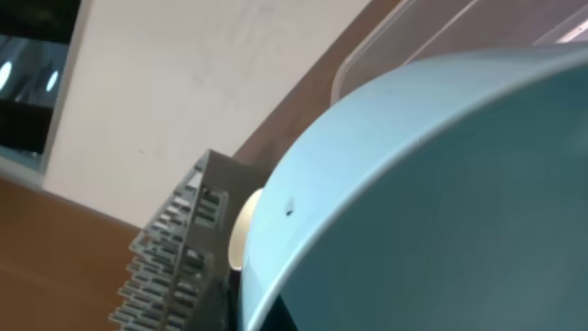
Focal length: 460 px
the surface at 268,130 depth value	79.8 centimetres
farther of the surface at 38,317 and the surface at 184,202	the surface at 38,317
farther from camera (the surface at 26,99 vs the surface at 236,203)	the surface at 26,99
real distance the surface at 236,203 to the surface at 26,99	87.4 centimetres
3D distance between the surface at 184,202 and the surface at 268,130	19.3 centimetres
